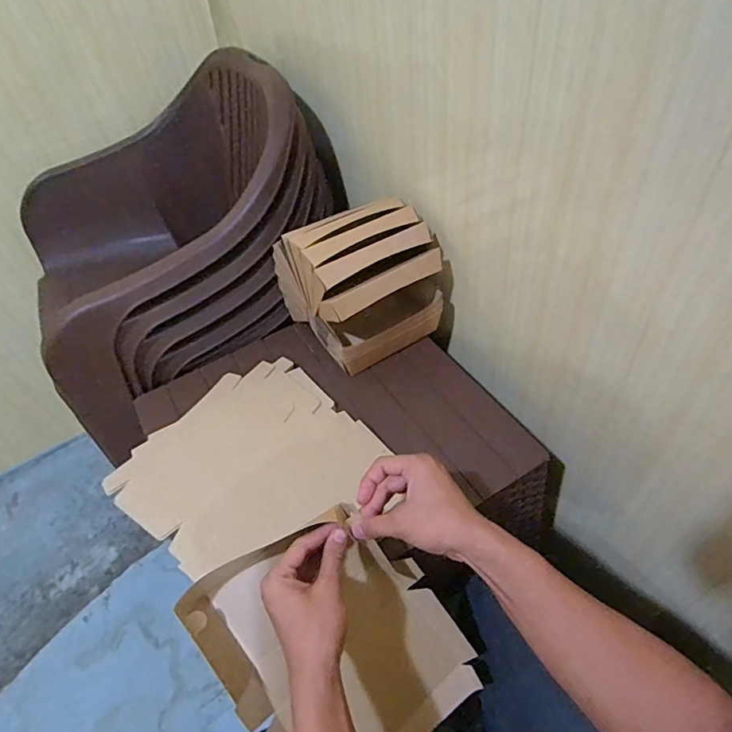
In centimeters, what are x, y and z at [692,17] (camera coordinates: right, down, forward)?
(22.6, -23.9, 34.6)

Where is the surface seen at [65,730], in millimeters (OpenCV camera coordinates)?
(-626, 764, 1018)

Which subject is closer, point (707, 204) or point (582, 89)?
point (707, 204)

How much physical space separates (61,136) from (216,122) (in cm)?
39.4

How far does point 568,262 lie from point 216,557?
0.520 m

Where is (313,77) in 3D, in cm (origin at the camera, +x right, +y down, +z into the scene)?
(-8.6, -48.5, 87.0)

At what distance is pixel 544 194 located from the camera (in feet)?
1.748

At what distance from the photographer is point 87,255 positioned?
3.702 feet

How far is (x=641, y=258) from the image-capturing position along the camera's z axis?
45.4 cm

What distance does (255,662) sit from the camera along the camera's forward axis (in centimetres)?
50.2

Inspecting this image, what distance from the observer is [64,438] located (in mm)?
1480

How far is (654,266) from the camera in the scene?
1.463 ft

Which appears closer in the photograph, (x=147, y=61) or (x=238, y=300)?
(x=238, y=300)

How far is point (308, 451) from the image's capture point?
0.661m

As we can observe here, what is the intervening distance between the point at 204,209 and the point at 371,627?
3.127ft

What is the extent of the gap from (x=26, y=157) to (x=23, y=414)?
680mm

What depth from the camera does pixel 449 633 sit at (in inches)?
21.56

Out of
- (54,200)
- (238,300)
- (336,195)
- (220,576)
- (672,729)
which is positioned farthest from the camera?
(54,200)

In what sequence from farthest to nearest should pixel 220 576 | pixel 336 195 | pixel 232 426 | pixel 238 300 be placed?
pixel 336 195
pixel 238 300
pixel 232 426
pixel 220 576

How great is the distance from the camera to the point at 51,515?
4.550ft

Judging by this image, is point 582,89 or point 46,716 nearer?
point 582,89

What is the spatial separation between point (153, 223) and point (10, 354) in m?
0.535

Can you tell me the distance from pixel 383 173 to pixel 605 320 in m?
0.439
